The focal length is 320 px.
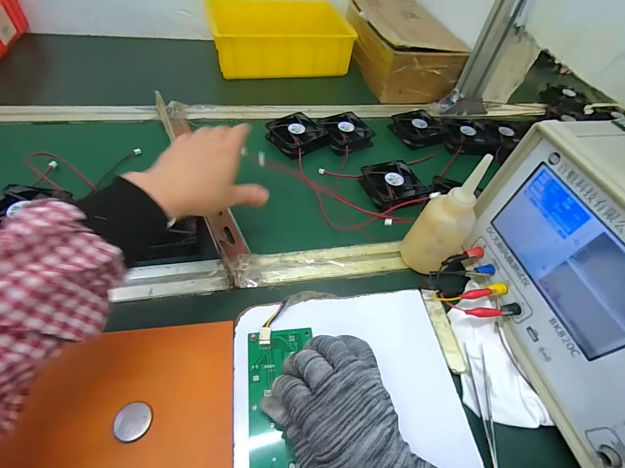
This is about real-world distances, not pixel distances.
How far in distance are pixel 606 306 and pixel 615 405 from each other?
0.14m

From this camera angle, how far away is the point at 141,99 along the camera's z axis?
0.76 m

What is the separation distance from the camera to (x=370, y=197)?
494mm

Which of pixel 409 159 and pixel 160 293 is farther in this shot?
pixel 409 159

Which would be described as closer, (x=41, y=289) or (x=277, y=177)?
(x=41, y=289)

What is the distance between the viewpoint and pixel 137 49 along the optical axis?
28.39 inches

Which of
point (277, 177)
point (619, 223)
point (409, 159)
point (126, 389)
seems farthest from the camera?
point (409, 159)

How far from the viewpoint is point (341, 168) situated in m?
0.53

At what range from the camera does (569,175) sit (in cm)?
27.7

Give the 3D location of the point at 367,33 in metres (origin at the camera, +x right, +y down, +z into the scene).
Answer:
(0.114, -0.418, 0.664)

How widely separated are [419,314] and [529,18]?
1.708 feet

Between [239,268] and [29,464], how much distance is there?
235 mm

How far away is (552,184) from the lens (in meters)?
0.29

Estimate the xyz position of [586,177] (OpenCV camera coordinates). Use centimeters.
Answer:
(22.6, -4.7, 26.4)

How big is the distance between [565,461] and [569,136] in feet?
0.96

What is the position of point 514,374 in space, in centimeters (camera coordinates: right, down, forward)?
(20.9, 14.5, 33.0)

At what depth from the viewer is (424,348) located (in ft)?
1.11

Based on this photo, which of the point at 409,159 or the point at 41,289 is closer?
the point at 41,289

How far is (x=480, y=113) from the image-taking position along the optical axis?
678mm

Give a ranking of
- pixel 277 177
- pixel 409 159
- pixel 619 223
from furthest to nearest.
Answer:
pixel 409 159
pixel 277 177
pixel 619 223

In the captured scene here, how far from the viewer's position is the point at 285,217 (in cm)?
44.8

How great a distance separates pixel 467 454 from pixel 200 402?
0.24 meters

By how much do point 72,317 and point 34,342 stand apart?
2.2 cm
